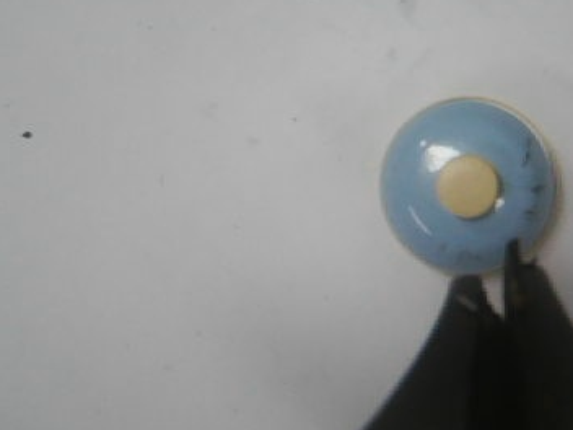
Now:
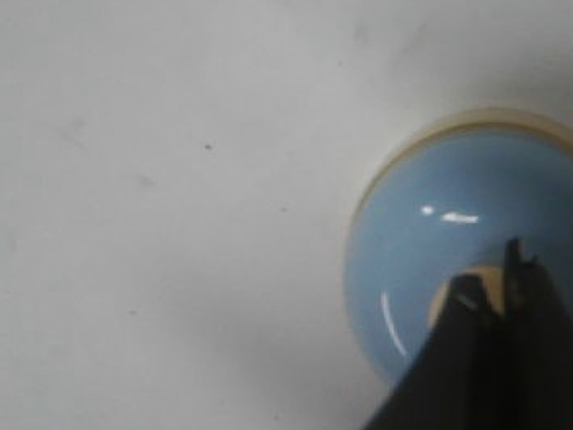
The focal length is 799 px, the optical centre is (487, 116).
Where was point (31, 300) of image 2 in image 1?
[174, 217]
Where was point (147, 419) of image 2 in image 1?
[242, 297]
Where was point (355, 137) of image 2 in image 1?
[386, 114]
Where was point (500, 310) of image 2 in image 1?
on the gripper
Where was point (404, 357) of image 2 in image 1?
[419, 217]
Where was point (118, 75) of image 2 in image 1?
[244, 76]
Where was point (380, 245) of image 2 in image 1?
[407, 151]
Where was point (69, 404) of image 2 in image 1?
[191, 288]
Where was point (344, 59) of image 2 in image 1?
[381, 68]
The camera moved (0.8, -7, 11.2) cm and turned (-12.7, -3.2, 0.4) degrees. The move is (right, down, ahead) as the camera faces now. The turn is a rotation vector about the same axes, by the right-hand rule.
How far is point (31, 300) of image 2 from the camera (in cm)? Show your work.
Match in image 1: (174, 217)
Lens distortion: too large to triangulate
Depth by eye: about 18.5 cm
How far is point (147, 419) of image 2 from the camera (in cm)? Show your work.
Match in image 1: (242, 297)
Lens distortion: small
With the camera's turn undone = (242, 297) rotated by (12.7, 3.2, -0.4) degrees = (296, 117)
Shift in y = 117 - 419 = -302 px
Pixels from centre = 117 - 116 = 1 px
Depth = (focal length * move down - pixels from centre * move ahead) / shift = (799 * (-7) - 1 * 11.2) / (-302) = (-5593 - 11.2) / (-302) = -5604.2 / (-302) = 18.6 cm
